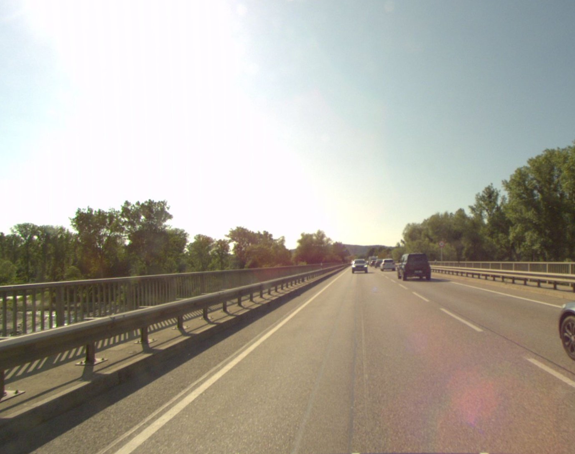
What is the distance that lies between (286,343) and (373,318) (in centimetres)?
329

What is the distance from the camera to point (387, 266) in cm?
4964

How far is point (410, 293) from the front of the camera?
16.2m

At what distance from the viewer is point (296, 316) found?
11416 mm

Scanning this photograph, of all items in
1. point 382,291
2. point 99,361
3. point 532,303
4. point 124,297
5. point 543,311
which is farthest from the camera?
point 382,291

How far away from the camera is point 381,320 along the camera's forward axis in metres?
9.58

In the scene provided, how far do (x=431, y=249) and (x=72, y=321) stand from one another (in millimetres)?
69990

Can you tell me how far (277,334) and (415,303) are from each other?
6264 millimetres

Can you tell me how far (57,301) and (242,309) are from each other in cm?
587

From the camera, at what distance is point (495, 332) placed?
7.27 m

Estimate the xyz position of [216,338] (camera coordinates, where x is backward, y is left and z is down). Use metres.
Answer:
(-8.46, 1.47, 2.46)

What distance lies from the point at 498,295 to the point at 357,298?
18.6 feet

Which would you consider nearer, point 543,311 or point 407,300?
point 543,311

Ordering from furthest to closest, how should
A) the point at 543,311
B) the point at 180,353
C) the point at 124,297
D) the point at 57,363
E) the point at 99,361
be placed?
1. the point at 543,311
2. the point at 124,297
3. the point at 180,353
4. the point at 99,361
5. the point at 57,363

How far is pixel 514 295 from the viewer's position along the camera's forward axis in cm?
1332

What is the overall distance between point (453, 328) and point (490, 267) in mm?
17592

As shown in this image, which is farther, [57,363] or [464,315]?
[464,315]

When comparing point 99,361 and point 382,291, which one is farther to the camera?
point 382,291

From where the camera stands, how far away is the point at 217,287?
44.2 ft

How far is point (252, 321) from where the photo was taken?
1085 centimetres

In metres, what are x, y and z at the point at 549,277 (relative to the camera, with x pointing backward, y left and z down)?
(-12.60, -9.82, 1.84)

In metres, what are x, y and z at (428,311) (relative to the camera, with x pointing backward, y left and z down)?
(-10.69, -4.28, 2.55)

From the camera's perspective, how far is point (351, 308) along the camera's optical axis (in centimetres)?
1258
